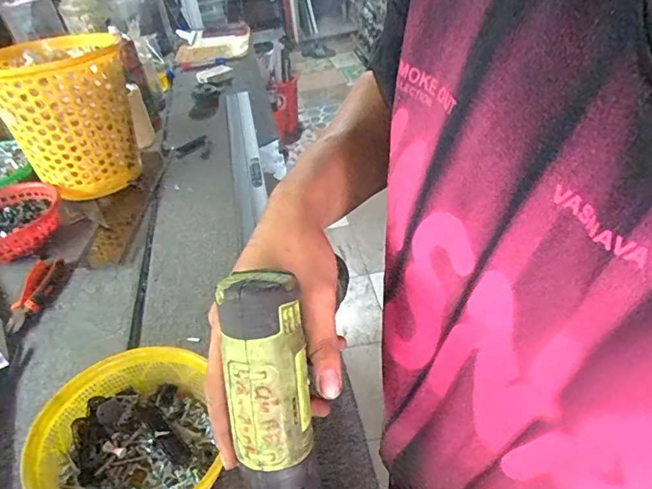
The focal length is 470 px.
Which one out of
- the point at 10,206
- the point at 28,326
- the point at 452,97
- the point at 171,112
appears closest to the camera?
the point at 452,97

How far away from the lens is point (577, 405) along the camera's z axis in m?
0.237

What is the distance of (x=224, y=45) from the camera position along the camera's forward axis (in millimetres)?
1720

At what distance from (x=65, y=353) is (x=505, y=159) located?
57.9 centimetres

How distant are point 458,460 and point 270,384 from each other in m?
0.166

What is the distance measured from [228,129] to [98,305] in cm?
58.1

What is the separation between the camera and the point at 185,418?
18.82 inches

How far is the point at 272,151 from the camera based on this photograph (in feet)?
3.353

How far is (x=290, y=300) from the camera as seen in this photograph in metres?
0.263

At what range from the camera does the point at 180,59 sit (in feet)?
5.036

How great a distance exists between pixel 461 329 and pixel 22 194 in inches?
33.40

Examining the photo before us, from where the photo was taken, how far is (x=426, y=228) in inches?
11.86

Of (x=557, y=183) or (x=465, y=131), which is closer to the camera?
(x=557, y=183)

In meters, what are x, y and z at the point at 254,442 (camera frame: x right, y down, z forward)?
(-0.043, 0.117, 0.265)

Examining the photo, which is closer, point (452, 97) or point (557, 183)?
point (557, 183)

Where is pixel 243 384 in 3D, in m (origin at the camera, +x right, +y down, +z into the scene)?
(-0.048, 0.081, 0.261)

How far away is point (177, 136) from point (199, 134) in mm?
63

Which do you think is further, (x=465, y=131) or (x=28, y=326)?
(x=28, y=326)

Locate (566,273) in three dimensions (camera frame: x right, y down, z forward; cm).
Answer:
(11.2, 1.4, 22.8)

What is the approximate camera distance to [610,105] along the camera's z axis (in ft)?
0.649

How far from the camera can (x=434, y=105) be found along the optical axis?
28.7 centimetres

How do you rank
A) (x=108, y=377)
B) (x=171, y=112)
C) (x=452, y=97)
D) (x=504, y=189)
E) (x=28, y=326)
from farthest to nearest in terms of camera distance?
1. (x=171, y=112)
2. (x=28, y=326)
3. (x=108, y=377)
4. (x=452, y=97)
5. (x=504, y=189)

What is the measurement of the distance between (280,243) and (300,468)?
0.478 feet
